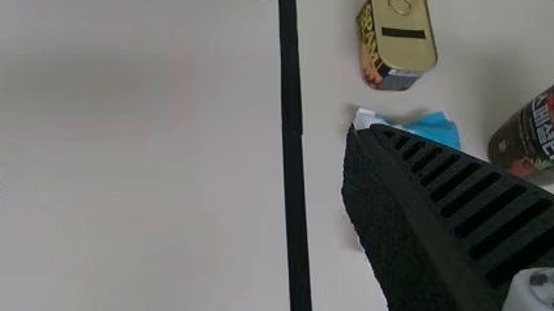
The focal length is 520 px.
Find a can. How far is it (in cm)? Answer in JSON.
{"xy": [397, 52], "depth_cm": 46.2}
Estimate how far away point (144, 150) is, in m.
0.455
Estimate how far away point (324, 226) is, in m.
0.438
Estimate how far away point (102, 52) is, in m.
0.492
